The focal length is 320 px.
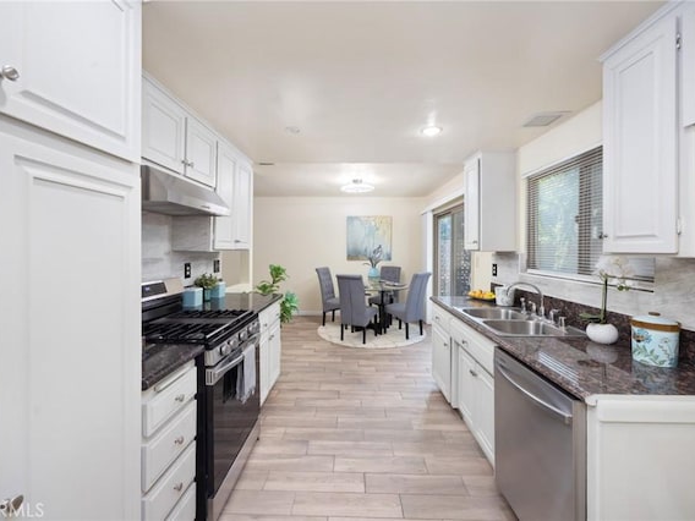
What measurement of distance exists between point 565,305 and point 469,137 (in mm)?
1482

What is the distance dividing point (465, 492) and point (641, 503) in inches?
36.3

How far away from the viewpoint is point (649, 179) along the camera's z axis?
131 cm

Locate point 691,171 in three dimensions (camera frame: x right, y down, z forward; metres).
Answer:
(1.27, -0.33, 1.18)

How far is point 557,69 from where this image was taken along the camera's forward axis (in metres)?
1.65

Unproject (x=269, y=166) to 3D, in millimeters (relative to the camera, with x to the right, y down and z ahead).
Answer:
(-1012, -1211, 4077)

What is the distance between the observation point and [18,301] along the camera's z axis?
2.27 ft

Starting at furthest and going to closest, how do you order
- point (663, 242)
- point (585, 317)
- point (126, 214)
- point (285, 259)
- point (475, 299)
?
point (285, 259)
point (475, 299)
point (585, 317)
point (663, 242)
point (126, 214)

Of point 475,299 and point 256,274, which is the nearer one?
point 475,299

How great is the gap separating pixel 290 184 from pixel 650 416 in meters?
4.84

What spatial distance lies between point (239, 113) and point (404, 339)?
3839 mm

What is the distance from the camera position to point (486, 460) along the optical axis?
2.08 meters

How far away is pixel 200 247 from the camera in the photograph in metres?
2.44

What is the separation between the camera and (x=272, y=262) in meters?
6.48

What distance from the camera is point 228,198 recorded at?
9.08ft

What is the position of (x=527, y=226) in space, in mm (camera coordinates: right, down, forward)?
(1599, -298, 2818)

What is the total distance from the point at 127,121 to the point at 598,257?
258 cm

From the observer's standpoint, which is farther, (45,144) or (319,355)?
(319,355)

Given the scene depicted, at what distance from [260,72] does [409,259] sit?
17.1 feet

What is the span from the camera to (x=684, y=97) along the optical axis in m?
1.18

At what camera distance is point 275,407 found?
2.73m

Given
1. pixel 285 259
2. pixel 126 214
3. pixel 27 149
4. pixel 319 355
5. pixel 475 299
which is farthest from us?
pixel 285 259

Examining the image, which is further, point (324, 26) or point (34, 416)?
point (324, 26)
